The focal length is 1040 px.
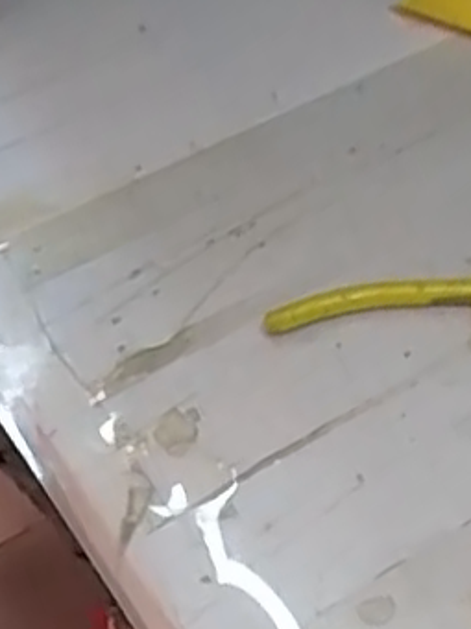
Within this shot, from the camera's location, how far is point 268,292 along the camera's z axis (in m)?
0.437

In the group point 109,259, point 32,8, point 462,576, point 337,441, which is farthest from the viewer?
point 32,8

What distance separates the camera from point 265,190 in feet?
1.560

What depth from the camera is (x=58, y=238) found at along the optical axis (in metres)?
0.468

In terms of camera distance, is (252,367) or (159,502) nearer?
(159,502)

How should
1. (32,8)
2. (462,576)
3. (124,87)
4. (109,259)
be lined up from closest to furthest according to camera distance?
(462,576), (109,259), (124,87), (32,8)

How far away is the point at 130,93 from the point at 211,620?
11.00 inches

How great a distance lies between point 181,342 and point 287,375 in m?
0.046

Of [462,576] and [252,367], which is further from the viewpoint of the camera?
[252,367]

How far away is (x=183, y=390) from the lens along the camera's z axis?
1.334ft

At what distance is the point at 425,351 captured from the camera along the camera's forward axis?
1.342ft

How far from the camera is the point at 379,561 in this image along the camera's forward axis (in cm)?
34.9

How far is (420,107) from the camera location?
50.7 centimetres

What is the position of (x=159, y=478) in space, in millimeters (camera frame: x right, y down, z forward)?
(-28, 60, 379)

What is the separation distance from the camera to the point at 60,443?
397 mm

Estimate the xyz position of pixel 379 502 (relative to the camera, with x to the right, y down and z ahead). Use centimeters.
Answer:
(5.1, 6.7, 36.6)

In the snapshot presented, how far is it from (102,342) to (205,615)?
129 mm

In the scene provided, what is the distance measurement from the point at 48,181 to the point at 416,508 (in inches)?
9.22

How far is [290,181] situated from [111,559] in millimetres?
196

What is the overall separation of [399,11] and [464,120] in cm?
10.1

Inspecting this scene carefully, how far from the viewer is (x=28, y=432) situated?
1.315ft

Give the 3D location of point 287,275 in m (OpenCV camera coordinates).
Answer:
(0.022, -0.016, 0.440)

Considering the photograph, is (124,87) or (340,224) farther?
(124,87)
